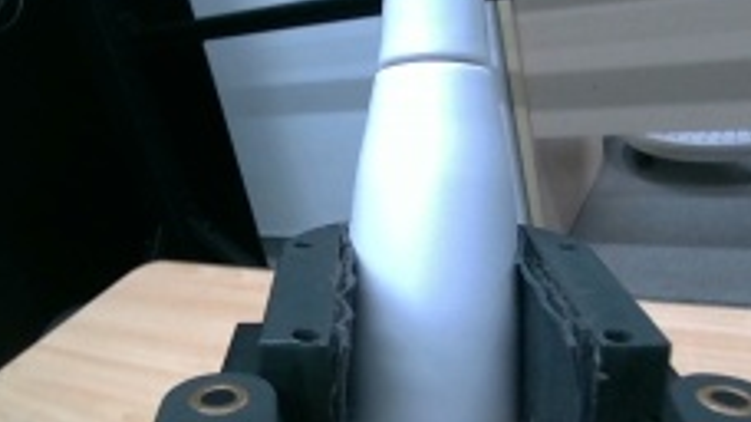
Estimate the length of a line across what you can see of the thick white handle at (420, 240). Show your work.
Real size ≈ 2.2 cm
Opposite edges: (353, 239), (515, 242)
Size in the image = √((515 - 353)² + (242 - 239)²) = 162 px
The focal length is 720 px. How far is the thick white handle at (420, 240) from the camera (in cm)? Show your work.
Distance = focal length · real size / size in the image = 720 · 2.2 / 162 = 9.8 cm
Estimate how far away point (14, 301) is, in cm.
143.2
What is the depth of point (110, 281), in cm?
163.1
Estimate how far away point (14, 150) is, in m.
1.40
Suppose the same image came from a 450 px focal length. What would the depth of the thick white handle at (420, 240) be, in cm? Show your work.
Distance = focal length · real size / size in the image = 450 · 2.2 / 162 = 6.1 cm
